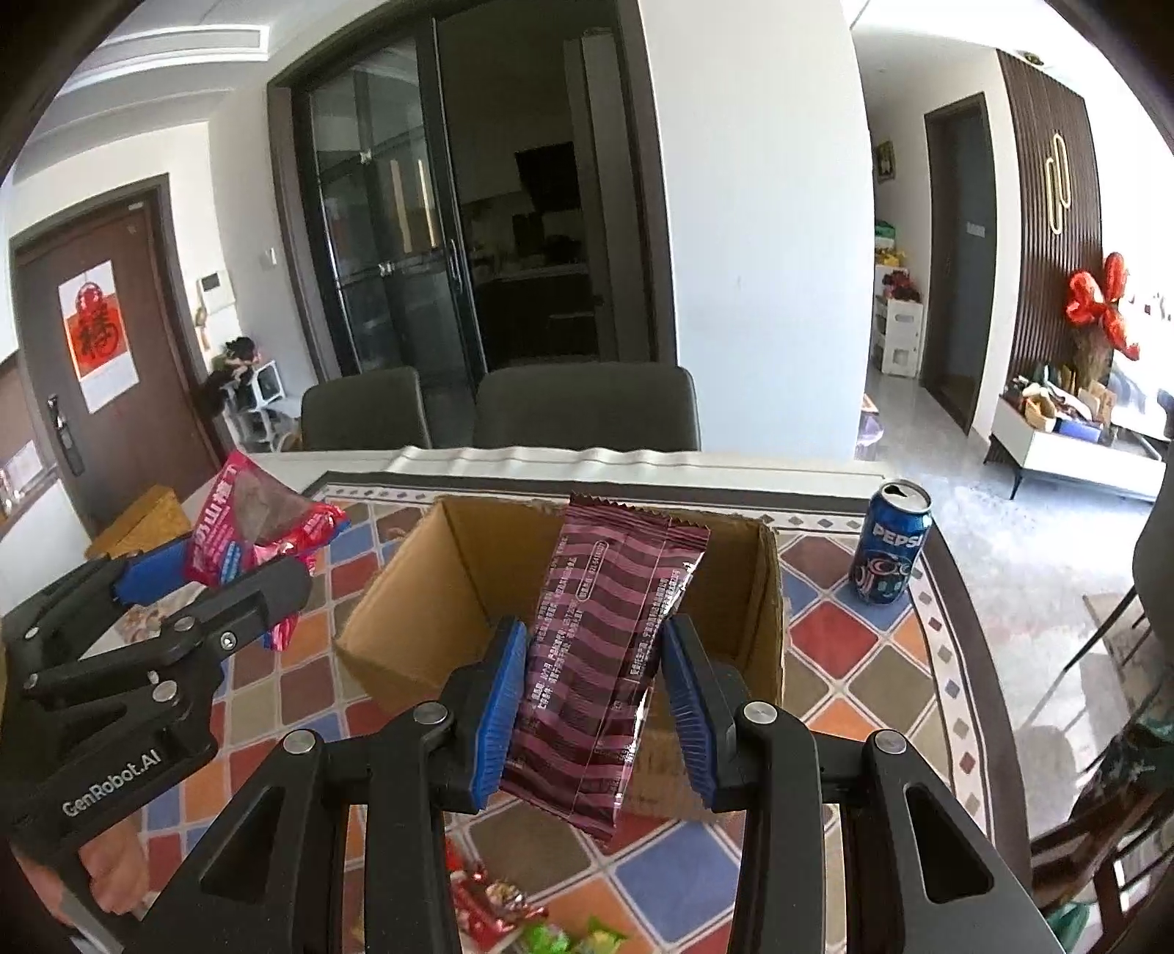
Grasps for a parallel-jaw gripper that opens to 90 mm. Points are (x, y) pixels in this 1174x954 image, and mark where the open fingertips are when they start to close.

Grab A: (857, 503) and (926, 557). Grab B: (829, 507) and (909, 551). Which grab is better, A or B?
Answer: A

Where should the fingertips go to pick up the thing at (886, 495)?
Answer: [[856, 510], [936, 541]]

